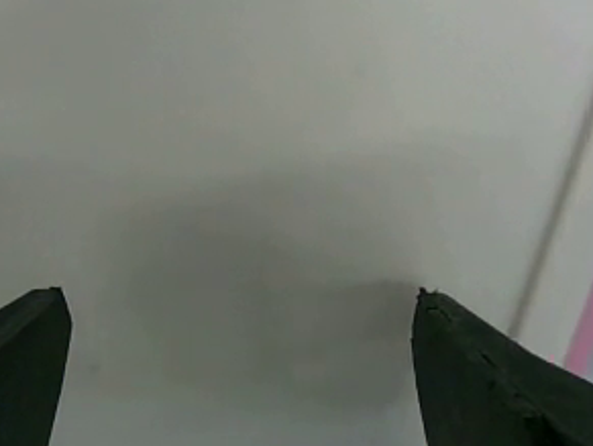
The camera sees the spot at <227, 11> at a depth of 14.5 cm.
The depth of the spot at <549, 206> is 14.6 cm.
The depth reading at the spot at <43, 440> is 13.8 cm.
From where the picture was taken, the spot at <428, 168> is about 14.7 cm away.
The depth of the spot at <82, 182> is 15.8 cm.
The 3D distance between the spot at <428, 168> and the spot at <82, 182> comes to 6.8 cm.
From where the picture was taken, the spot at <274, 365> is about 16.3 cm away.
